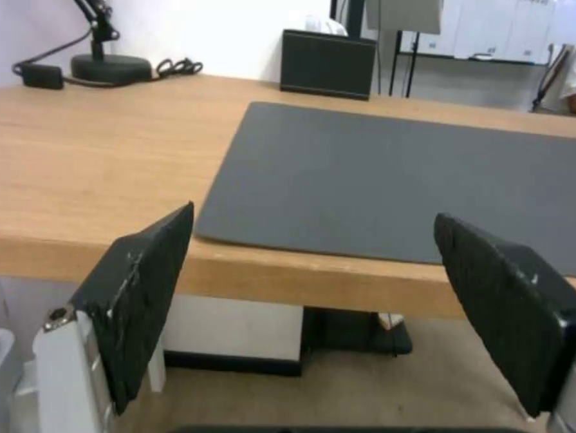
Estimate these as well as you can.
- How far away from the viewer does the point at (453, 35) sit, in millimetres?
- Roughly 2563 mm
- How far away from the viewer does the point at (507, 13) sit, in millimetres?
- Roughly 2507 mm
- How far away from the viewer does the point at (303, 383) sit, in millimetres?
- Roughly 1093 mm
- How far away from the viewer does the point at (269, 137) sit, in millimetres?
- Roughly 412 mm
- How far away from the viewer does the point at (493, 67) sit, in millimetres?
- Roughly 2748 mm
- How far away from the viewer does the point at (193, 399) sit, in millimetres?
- Roughly 1014 mm
